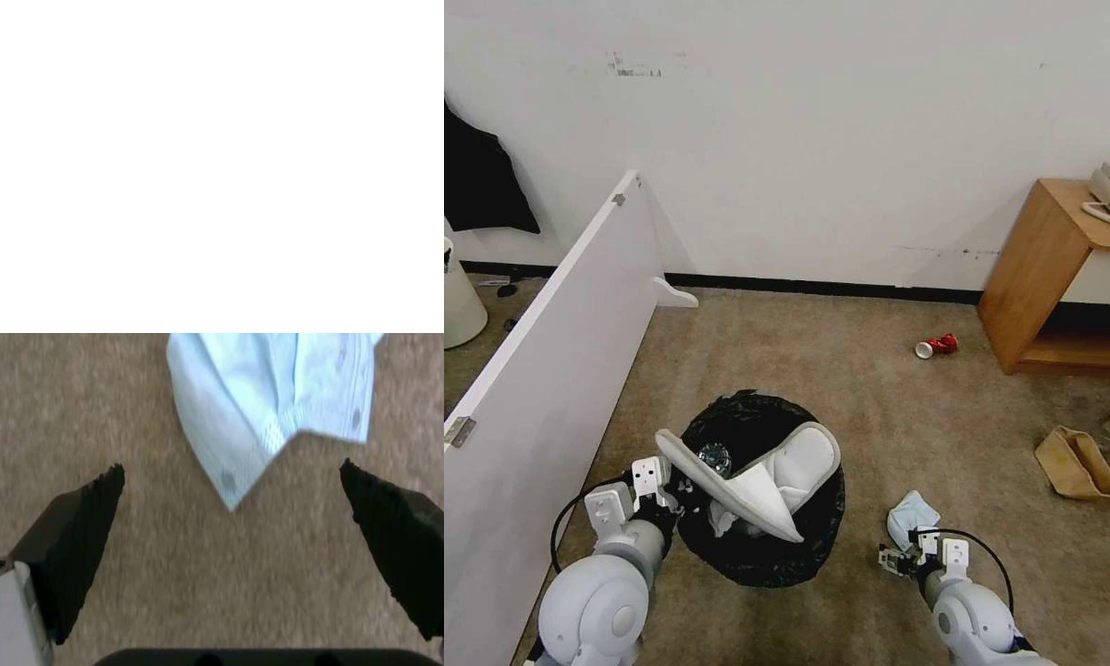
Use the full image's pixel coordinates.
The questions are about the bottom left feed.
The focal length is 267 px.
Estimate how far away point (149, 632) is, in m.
0.12
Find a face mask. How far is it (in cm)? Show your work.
Location: (277, 382)
Edges: (173, 393), (372, 393)
Size in the image = 372 − 173 = 199 px
Physical size ≈ 9.4 cm
Depth = focal length × physical size / size in the image = 267 × 9.4 / 199 = 12.6 cm
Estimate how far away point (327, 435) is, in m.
0.13
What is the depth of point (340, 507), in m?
0.12
